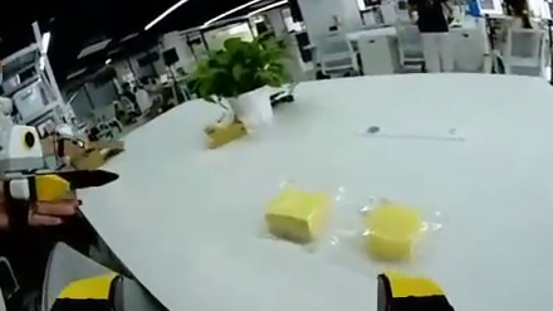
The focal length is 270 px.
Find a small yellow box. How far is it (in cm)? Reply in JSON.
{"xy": [295, 213], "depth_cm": 39.9}
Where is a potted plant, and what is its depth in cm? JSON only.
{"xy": [238, 72], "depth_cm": 78.0}
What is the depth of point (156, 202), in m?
0.68
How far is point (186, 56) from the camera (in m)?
5.77
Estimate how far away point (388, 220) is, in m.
0.31
